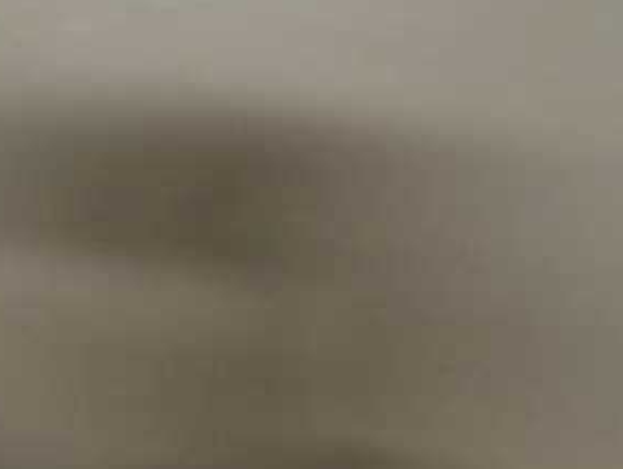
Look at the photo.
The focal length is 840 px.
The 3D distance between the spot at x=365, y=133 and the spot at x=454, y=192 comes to 2.6 cm.
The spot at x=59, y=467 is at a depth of 21.5 cm.
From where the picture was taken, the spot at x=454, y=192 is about 21.1 cm away.
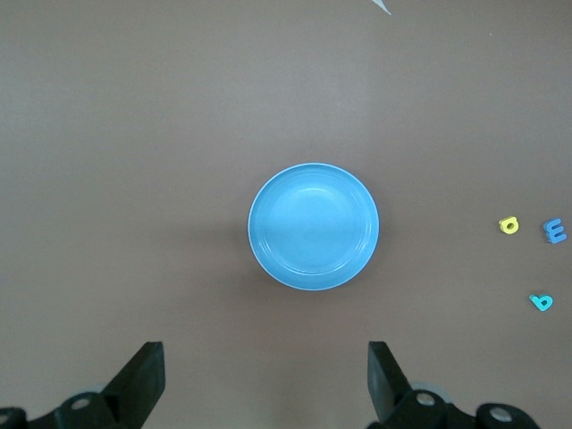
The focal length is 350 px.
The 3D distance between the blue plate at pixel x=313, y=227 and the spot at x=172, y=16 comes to 37.0 cm.
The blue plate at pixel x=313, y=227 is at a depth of 54.0 cm.
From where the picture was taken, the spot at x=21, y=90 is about 51.8 cm away.
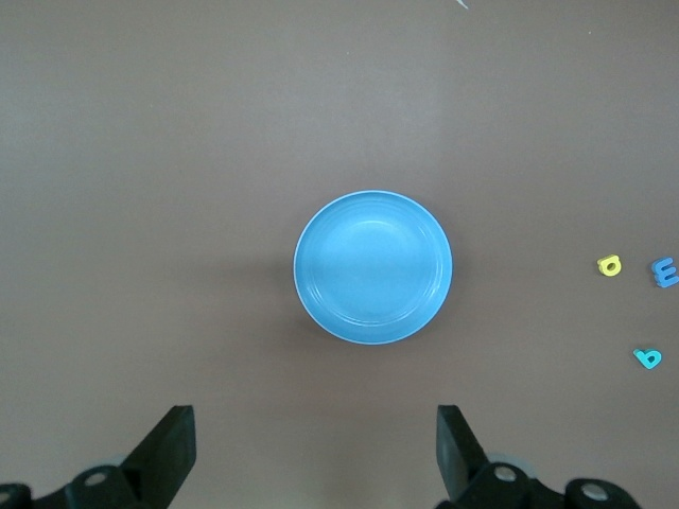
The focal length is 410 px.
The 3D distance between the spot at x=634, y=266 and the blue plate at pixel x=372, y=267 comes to 34.1 cm.
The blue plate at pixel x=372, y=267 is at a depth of 52.8 cm.
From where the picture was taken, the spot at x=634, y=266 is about 53.0 cm away.
